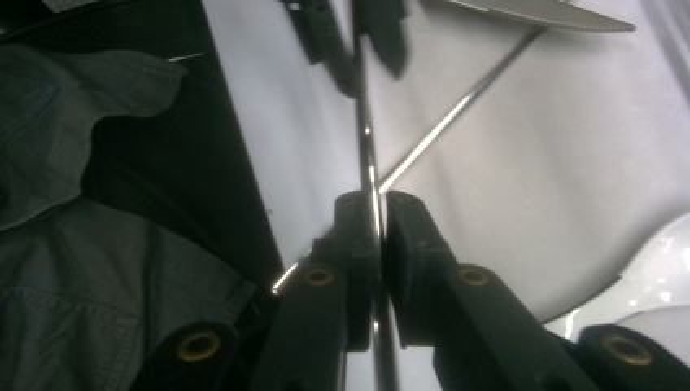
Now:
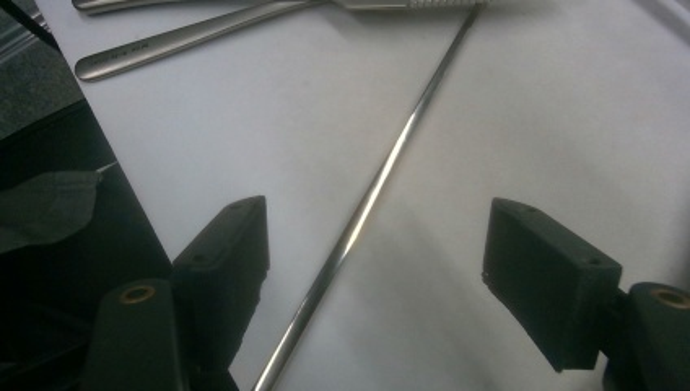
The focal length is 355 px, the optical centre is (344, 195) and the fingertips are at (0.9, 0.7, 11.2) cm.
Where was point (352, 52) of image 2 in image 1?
[431, 35]
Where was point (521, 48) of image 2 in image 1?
[564, 73]
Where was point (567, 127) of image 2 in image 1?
[574, 146]
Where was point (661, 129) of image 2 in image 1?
[642, 167]
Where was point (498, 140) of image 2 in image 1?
[519, 140]
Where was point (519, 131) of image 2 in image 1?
[538, 137]
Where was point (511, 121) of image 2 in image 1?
[534, 128]
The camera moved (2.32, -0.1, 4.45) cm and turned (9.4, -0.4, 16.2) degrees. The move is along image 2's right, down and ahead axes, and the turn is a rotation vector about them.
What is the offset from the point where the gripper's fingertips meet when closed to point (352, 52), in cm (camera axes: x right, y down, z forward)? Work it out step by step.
Same point in image 1: (431, 35)
Lens distortion: small
Without the rotation = (431, 35) rotated by (-9.4, 0.4, -16.2) degrees = (391, 83)
Parallax in x = 391 − 352 = 39 px
Pixels from centre = 391 − 344 = 47 px
Depth = (focal length × move right − pixels from centre × move ahead) / parallax = (355 × 2.32 − 47 × 4.45) / 39 = (823.6 − 209.15) / 39 = 614.45 / 39 = 15.8 cm
Right of the camera = (x − centre x) × depth / focal length = (352 − 344) × 15.8 / 355 = 0.4 cm
Down from the camera = (y − centre y) × depth / focal length = (52 − 195) × 15.8 / 355 = -6.4 cm
Offset = (right, down, depth) − fingertips = (0.4, -6.4, 15.8) − (0.9, 0.7, 11.2) = (-0.5, -7.1, 4.6) cm
Between the fingers? no
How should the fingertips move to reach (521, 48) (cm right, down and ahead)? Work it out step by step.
Same point in image 1: (564, 73)
Lens distortion: small
Without the rotation = (564, 73) rotated by (-9.4, 0.4, -16.2) degrees = (523, 81)
Parallax in y = 81 − 48 = 33 px
Pixels from centre = 81 − 195 = -114 px
Depth = (focal length × move down − pixels from centre × move ahead) / parallax = (355 × (-0.1) − (-114) × 4.45) / 33 = (-35.5 − (-507.3)) / 33 = 471.8 / 33 = 14.3 cm
Right of the camera = (x − centre x) × depth / focal length = (521 − 344) × 14.3 / 355 = 7.1 cm
Down from the camera = (y − centre y) × depth / focal length = (48 − 195) × 14.3 / 355 = -5.9 cm
Offset = (right, down, depth) − fingertips = (7.1, -5.9, 14.3) − (0.9, 0.7, 11.2) = (6.2, -6.6, 3.1) cm
Between the fingers? no
